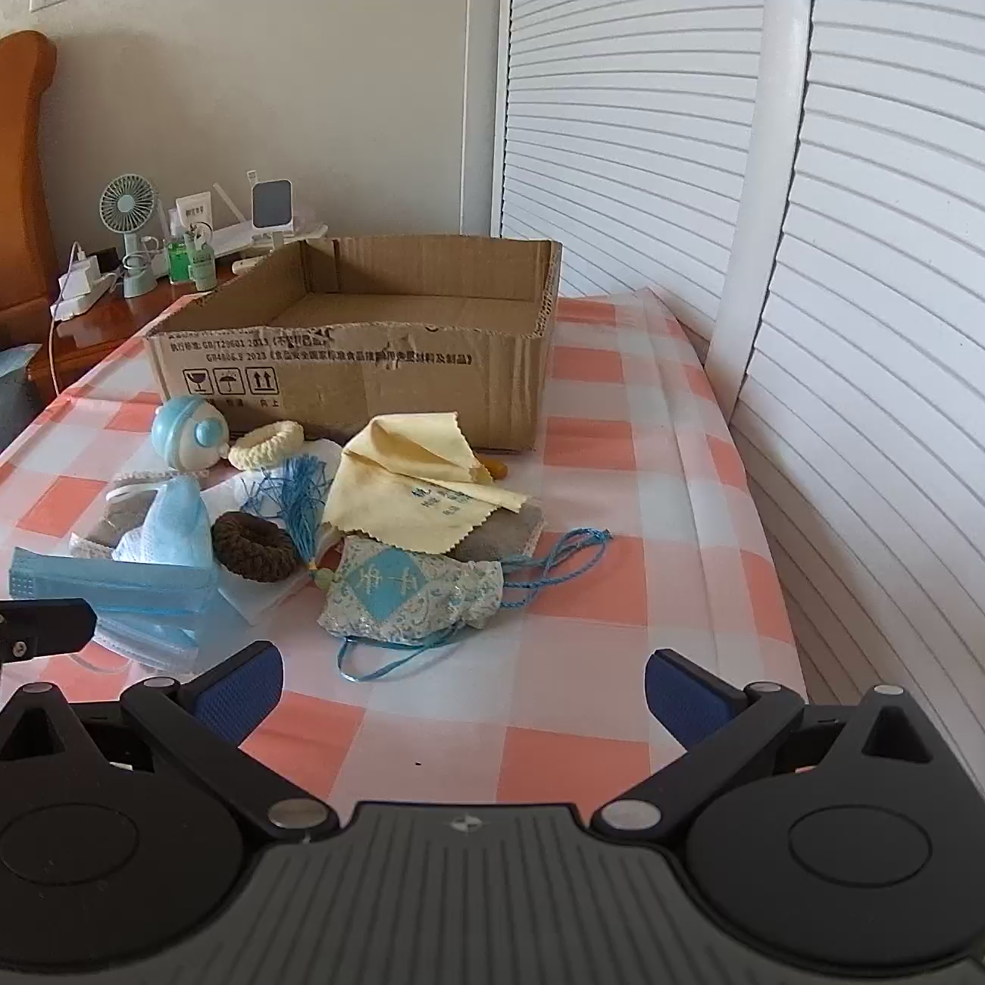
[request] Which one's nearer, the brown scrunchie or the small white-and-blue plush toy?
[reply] the brown scrunchie
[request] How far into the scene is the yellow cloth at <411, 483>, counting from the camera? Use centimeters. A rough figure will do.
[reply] 29 centimeters
